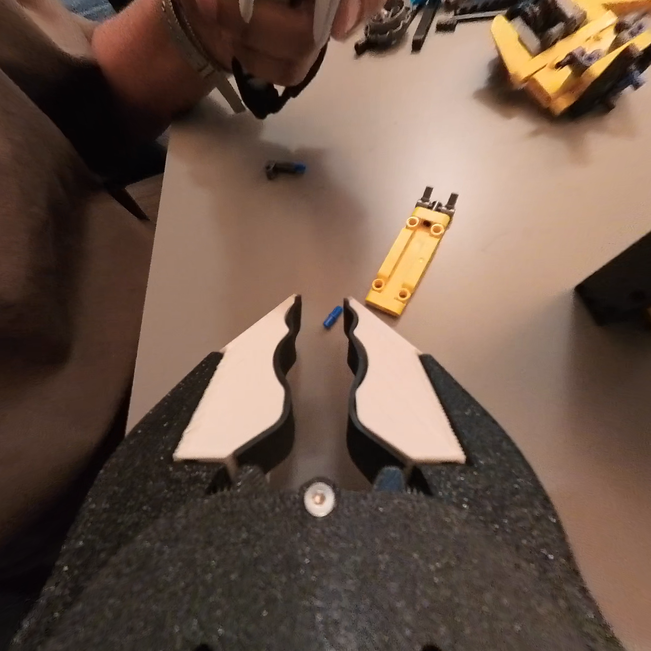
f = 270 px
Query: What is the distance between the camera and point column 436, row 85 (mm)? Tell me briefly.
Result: Point column 436, row 85 is at a depth of 215 millimetres.
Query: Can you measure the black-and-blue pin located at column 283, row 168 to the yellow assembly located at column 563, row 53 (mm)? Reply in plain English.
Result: Straight-line distance, the black-and-blue pin located at column 283, row 168 to the yellow assembly located at column 563, row 53: 198 millimetres.
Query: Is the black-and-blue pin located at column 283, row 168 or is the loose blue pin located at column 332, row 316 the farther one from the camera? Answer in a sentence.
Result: From the camera's viewpoint, the farther of the black-and-blue pin located at column 283, row 168 and the loose blue pin located at column 332, row 316 is the black-and-blue pin.
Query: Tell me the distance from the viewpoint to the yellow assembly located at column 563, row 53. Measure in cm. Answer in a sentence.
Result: The yellow assembly located at column 563, row 53 lies at roughly 17.6 centimetres from the camera.
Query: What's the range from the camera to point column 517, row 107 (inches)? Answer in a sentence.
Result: Point column 517, row 107 appears at a camera distance of 7.6 inches.
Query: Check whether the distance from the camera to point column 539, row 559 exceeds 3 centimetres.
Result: yes
